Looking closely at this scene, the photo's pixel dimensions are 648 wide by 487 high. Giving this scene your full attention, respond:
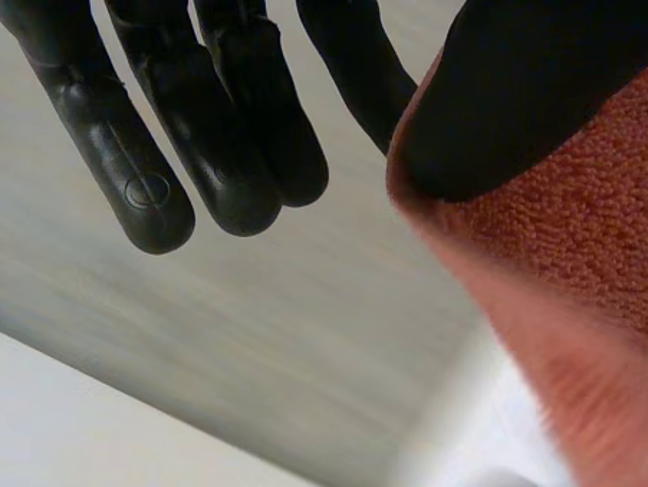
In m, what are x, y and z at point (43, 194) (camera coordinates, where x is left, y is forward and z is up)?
(0.272, 0.538, 0.048)

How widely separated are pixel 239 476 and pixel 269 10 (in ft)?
1.488

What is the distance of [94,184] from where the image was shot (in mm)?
541

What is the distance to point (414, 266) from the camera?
591mm

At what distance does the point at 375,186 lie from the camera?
571mm

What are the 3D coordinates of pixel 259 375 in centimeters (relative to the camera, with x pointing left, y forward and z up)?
(6.9, 59.6, -14.0)

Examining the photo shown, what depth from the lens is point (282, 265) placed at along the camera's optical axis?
0.576 meters

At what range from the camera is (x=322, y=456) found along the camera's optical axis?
2.038ft

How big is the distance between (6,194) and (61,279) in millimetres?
97

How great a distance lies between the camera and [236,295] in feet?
1.894

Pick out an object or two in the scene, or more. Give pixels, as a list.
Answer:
- orange towel (622, 308)

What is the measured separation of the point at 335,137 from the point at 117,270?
256 mm

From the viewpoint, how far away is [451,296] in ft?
1.970

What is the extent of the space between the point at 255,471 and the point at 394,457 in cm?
15.6

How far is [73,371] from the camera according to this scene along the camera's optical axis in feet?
1.857
